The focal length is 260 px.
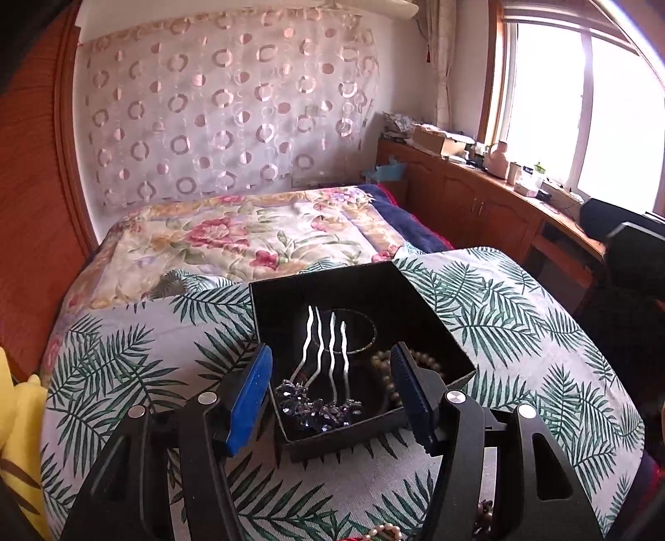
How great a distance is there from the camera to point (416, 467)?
139 mm

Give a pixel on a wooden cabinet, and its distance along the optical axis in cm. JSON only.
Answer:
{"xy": [477, 199], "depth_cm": 124.2}

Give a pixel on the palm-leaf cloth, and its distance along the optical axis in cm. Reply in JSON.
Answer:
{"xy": [520, 316], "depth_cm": 26.5}

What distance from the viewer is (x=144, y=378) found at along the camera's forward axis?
170mm

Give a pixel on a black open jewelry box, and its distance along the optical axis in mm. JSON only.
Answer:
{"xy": [437, 320], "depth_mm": 177}

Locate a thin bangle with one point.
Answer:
(365, 333)

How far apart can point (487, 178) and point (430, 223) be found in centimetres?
55.4

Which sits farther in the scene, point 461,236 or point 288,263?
point 461,236

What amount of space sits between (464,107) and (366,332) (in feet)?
6.96

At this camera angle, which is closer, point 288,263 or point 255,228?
point 288,263

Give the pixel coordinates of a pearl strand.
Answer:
(384, 530)

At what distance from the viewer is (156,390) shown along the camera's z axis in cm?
16.5

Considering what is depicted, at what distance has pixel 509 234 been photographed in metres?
1.10

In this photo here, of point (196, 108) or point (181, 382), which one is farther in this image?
point (196, 108)

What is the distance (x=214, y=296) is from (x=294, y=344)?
0.12 metres

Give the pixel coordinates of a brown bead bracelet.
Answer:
(384, 364)

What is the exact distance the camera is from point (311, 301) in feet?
0.71

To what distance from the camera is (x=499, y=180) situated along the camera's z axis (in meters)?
1.20

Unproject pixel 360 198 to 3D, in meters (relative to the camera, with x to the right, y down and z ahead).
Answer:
(0.150, -0.441, 1.271)

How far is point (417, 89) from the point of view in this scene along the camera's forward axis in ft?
5.57

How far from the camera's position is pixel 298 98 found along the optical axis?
59.38 inches

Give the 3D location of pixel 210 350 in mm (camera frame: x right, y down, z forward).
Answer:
(-109, 60, 206)

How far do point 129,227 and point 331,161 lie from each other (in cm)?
157.5
